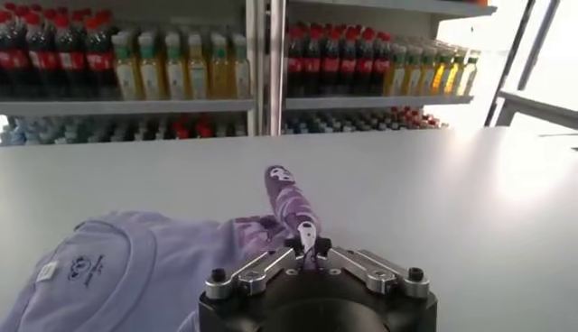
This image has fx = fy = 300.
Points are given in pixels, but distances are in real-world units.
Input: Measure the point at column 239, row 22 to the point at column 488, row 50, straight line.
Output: It comes to 1.75 meters.
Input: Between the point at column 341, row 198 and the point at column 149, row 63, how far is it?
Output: 0.83 meters
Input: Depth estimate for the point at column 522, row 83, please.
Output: Somewhere near 2.15 meters.
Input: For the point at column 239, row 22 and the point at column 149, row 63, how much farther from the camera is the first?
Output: 0.33 meters farther.
